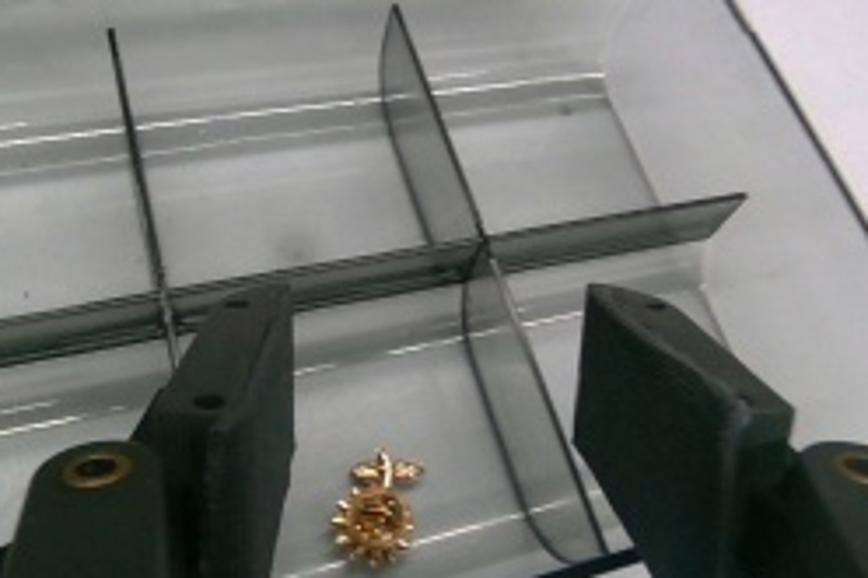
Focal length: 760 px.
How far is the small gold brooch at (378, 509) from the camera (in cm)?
13.9
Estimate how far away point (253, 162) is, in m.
0.167
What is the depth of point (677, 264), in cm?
17.0
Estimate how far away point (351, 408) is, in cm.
14.9
